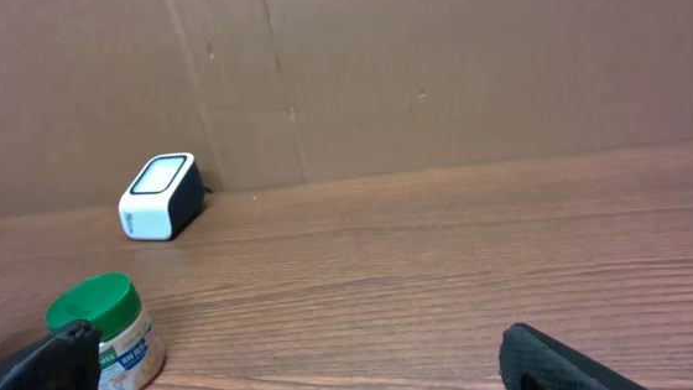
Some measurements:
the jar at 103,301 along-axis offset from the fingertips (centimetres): 17.7
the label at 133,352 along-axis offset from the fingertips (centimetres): 16.6
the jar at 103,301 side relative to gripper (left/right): left
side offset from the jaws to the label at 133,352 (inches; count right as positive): -5.6
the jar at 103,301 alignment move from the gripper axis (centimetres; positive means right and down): (-16.3, 13.5)
